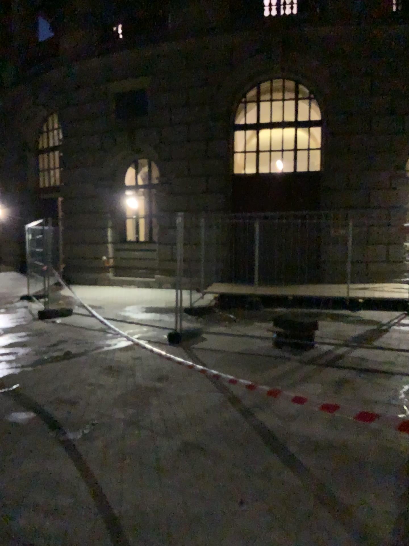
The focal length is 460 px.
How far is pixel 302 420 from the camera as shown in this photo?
3.92m

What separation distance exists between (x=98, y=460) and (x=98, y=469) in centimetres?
12

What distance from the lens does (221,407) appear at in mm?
4133

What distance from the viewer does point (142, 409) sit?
4.01m

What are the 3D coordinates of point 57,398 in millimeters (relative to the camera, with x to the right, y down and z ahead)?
(-1355, 1221, 4234)

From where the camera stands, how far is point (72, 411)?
3.92 m

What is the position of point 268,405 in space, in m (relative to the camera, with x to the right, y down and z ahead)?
(0.60, 1.28, 4.23)

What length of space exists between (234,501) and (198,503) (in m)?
0.21

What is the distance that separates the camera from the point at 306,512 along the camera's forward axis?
99.3 inches

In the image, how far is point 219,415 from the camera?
12.9 ft

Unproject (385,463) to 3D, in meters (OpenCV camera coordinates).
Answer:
(1.25, 1.34, 3.13)

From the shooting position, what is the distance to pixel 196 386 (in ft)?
15.8

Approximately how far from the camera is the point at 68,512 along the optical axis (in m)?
2.46

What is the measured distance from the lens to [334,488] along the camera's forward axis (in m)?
2.76
